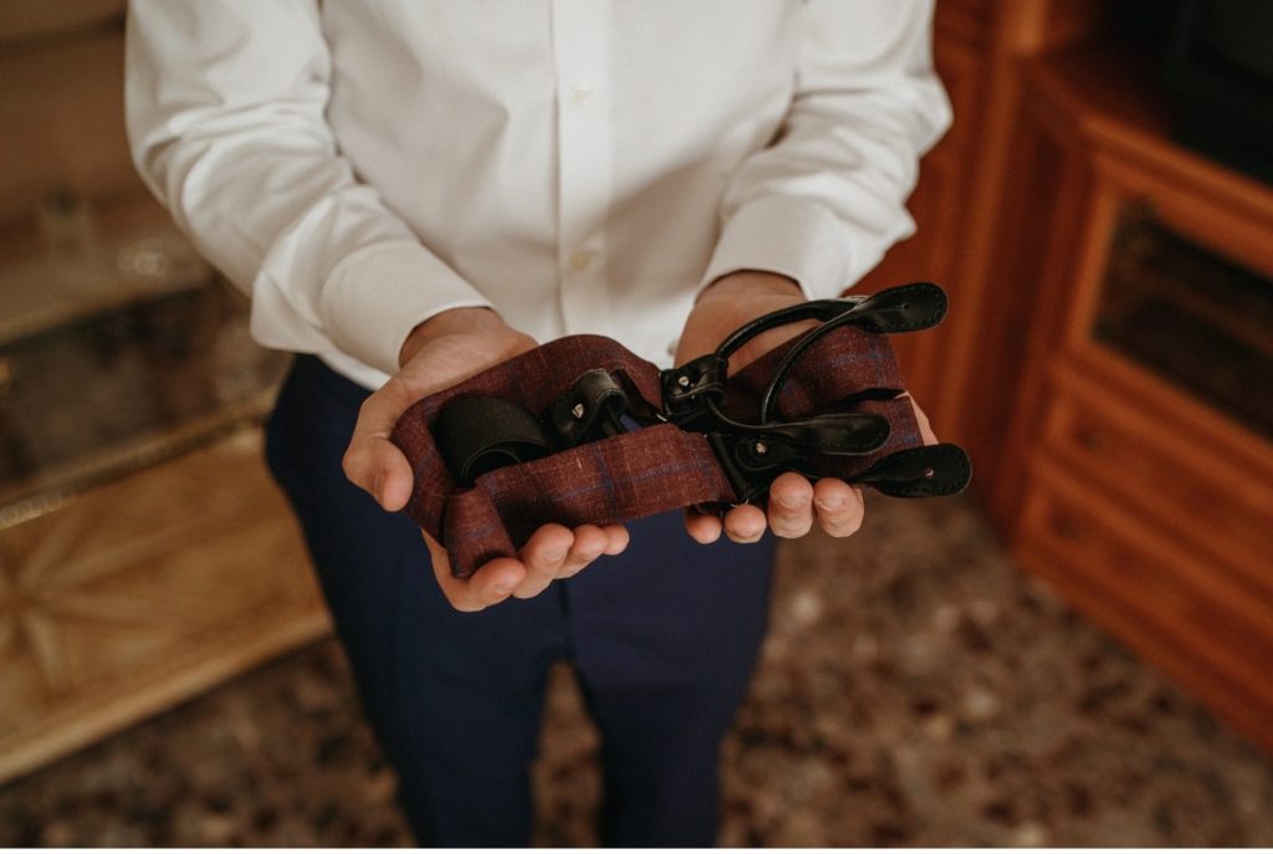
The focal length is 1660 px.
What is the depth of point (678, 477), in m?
0.83
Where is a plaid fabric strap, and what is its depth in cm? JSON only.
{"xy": [637, 451], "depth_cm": 82.6}
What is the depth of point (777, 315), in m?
0.88
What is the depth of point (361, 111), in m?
0.94
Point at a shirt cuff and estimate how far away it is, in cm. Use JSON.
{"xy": [388, 300], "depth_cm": 87.9}
